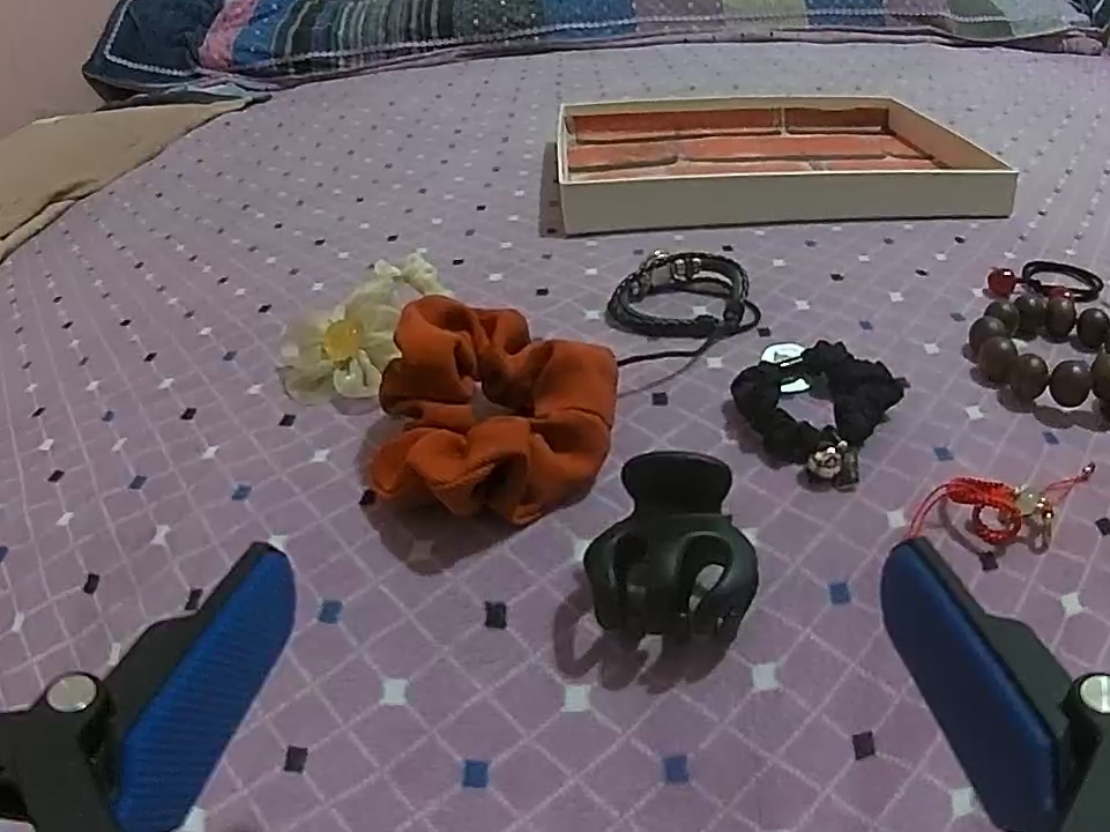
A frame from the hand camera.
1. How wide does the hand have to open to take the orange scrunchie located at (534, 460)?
8.2cm
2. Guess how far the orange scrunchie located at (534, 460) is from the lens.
22.4cm
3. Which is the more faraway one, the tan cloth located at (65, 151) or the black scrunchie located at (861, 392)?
the tan cloth
